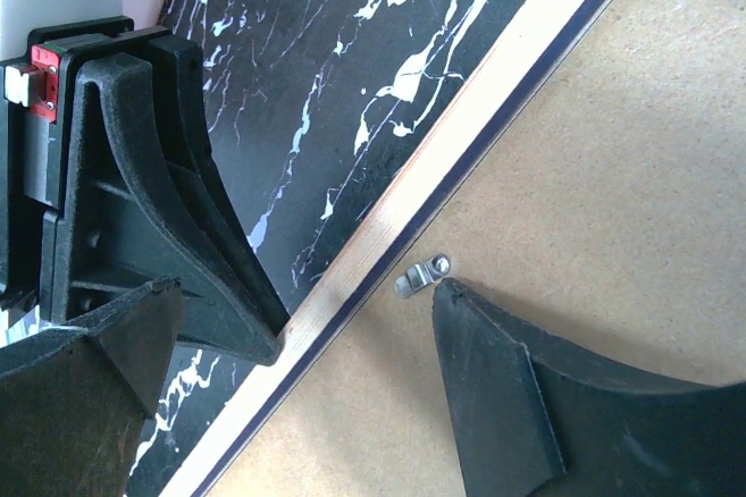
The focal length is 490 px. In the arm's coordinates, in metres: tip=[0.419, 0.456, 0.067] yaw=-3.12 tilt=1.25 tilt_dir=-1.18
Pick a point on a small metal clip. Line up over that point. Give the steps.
Small metal clip: pixel (426, 270)
Where the gripper would land: (379, 293)
Gap right in the picture ≈ 0.020 m
Gap up in the picture ≈ 0.007 m
Picture right, in the arm's axes = (cos(yaw), sin(yaw)) = (cos(-3.12), sin(-3.12)) = (-1.000, -0.022)
Picture up, in the arm's axes = (-sin(yaw), cos(yaw)) = (0.022, -1.000)
Move = gap right × picture right + gap up × picture up = 0.020 × (-1.000, -0.022) + 0.007 × (0.022, -1.000) = (-0.020, -0.007) m
Goal = tip + move = (0.419, 0.456) + (-0.020, -0.007) = (0.399, 0.449) m
Length of the move = √((-0.020)² + (-0.007)²) = 0.021 m
Already lined up (within 0.02 m)? 0.021 ≥ 0.02, so no
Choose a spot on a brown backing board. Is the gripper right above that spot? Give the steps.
Brown backing board: pixel (623, 221)
Where the gripper would land: (379, 293)
Gap right in the picture ≈ 0.079 m
Gap up in the picture ≈ 0.012 m
Picture right, in the arm's axes = (cos(yaw), sin(yaw)) = (cos(-3.12), sin(-3.12)) = (-1.000, -0.022)
Picture up, in the arm's axes = (-sin(yaw), cos(yaw)) = (0.022, -1.000)
Move = gap right × picture right + gap up × picture up = 0.079 × (-1.000, -0.022) + 0.012 × (0.022, -1.000) = (-0.079, -0.014) m
Goal = tip + move = (0.419, 0.456) + (-0.079, -0.014) = (0.340, 0.442) m
Length of the move = √((-0.079)² + (-0.014)²) = 0.080 m
Lined up (within 0.02 m)? 0.080 ≥ 0.02, so no
